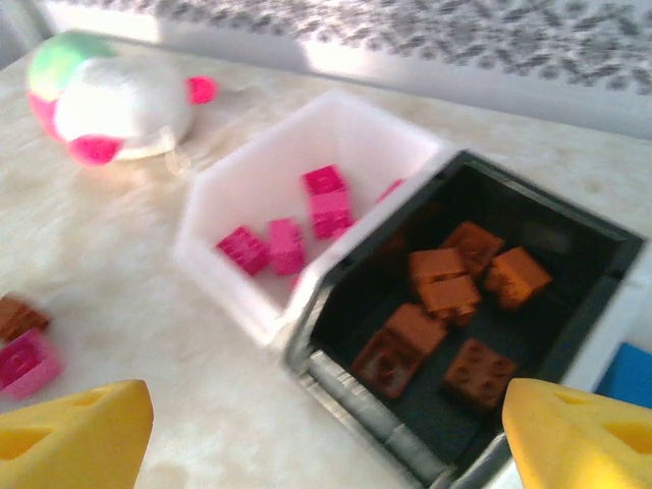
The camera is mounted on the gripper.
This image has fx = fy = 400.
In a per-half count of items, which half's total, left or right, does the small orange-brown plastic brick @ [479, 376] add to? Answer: right
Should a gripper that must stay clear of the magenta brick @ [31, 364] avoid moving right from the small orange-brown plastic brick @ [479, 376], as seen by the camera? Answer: no
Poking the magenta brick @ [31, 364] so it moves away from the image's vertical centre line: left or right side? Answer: right
